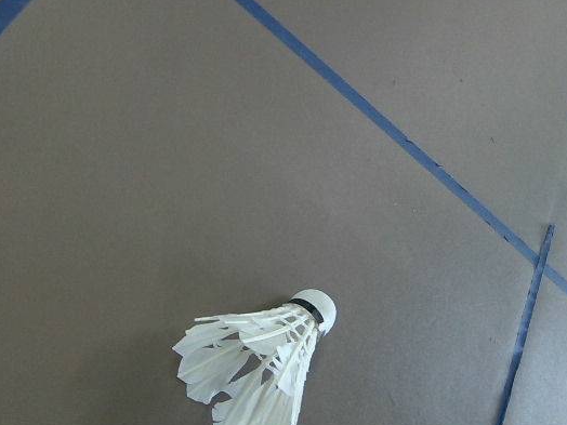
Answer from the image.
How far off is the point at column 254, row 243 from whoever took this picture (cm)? 26.9 cm
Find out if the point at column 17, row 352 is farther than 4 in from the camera yes
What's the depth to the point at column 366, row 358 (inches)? 11.8 in
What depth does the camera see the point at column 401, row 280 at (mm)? 322 mm
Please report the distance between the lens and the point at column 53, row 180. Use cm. 22.0 cm
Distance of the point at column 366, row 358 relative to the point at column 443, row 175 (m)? 0.139 m
